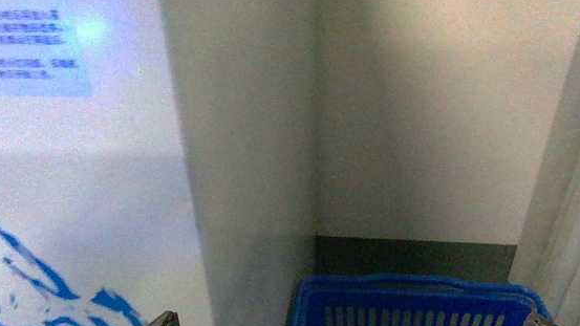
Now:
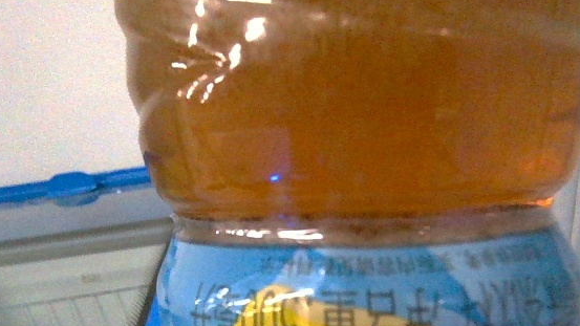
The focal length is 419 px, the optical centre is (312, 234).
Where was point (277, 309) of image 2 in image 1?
moved
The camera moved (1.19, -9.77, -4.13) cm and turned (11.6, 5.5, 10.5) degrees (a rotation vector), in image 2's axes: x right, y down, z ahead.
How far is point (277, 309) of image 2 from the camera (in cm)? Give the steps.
In image 1: it moved, so can't triangulate
Estimated depth ~ 8.4 cm
